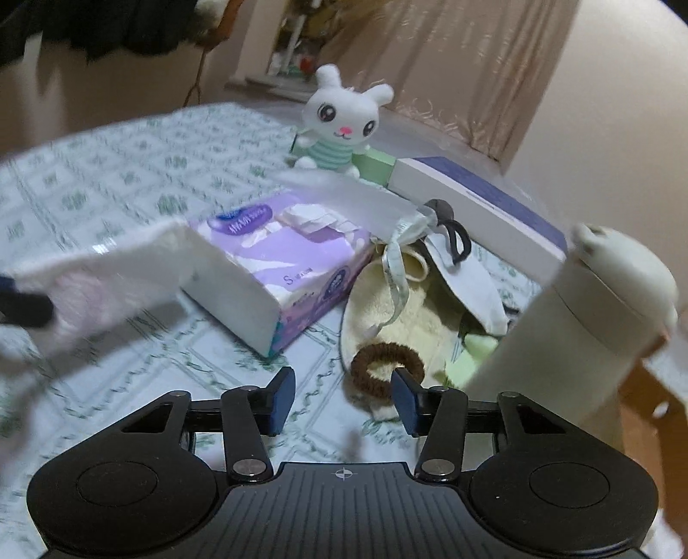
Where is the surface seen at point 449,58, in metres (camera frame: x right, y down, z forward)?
(0.652, -1.466, 1.489)

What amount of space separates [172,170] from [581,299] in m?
0.464

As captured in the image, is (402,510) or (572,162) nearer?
(402,510)

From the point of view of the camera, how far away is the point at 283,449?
0.174 metres

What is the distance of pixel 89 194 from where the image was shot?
0.283m

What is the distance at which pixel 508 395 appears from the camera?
8.4cm

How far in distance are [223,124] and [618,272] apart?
69.2 cm

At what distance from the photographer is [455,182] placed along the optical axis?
0.525 metres

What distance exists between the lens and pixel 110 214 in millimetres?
271

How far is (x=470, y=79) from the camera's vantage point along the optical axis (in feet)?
4.994

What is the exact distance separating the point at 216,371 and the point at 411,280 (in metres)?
0.180

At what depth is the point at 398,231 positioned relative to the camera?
226mm

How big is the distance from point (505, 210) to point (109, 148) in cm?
68.6

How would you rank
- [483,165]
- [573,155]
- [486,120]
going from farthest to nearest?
[486,120], [483,165], [573,155]

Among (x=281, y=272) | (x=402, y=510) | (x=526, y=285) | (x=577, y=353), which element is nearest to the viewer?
(x=402, y=510)

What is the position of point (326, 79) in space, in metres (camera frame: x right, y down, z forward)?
(-0.025, -0.323, 0.398)

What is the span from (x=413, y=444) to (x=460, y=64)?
2101 mm

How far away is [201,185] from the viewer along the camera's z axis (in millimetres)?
365

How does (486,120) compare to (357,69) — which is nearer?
(486,120)

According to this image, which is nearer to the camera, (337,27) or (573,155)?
(573,155)

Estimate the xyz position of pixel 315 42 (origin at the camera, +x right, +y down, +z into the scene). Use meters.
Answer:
(-0.187, -1.716, 1.656)

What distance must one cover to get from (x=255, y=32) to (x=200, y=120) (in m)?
1.270

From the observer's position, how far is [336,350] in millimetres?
246
